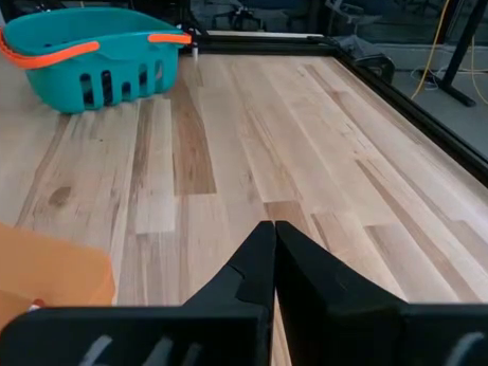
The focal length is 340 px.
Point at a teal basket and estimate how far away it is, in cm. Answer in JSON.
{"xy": [95, 54], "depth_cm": 41.8}
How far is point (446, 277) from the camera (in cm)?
29.7
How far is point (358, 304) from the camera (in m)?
0.058
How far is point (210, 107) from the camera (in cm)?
51.6
